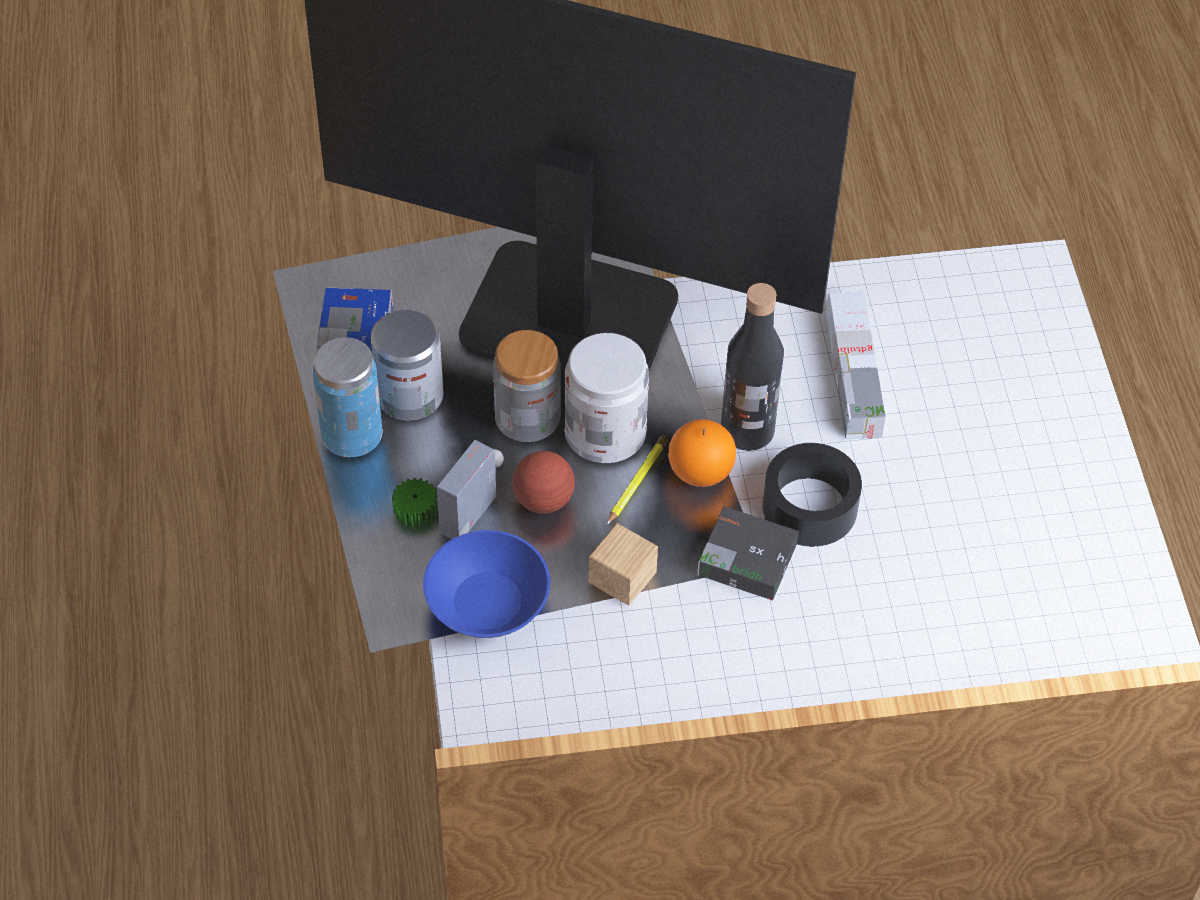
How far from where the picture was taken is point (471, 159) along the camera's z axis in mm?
2624

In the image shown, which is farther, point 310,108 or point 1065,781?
point 310,108

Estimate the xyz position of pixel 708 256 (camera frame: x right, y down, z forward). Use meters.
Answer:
(0.116, -0.207, 2.619)

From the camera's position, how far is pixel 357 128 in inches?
104.19

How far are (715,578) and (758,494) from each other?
4.87 inches

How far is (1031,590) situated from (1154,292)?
1511 mm

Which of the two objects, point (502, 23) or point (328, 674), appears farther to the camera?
point (328, 674)

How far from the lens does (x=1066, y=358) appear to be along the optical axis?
2.77 metres

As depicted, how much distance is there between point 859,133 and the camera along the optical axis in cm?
416.6

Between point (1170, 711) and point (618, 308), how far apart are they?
0.81 metres

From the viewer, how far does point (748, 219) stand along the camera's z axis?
2552mm

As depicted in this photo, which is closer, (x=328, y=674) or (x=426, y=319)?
(x=426, y=319)

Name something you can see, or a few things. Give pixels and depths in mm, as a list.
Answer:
- box (855, 365): 2705 mm
- monitor (587, 154): 2556 mm

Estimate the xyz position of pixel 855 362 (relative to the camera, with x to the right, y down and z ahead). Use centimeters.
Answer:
(28.2, -9.7, 270.7)

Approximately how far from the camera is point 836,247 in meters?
4.01

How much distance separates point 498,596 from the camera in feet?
8.40

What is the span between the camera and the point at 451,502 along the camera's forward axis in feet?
8.36

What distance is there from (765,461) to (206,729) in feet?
3.76
